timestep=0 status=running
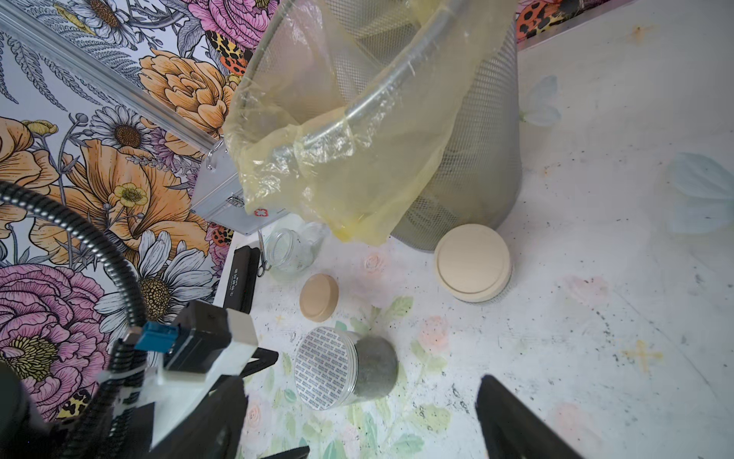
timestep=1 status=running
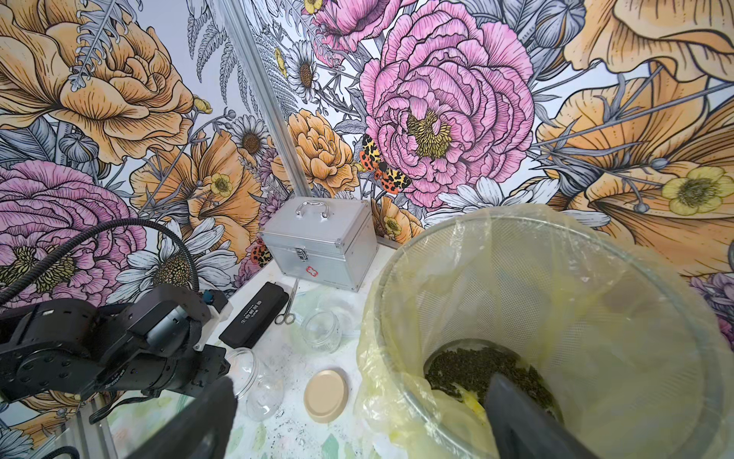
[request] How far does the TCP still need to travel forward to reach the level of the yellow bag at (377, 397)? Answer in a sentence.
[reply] Along where the gripper points, the separation between its tips and the yellow bag at (377, 397) is 76 mm.
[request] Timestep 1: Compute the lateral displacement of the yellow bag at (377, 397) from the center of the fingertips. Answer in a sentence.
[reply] To be in line with the yellow bag at (377, 397), the fingertips should slide 13 mm right.
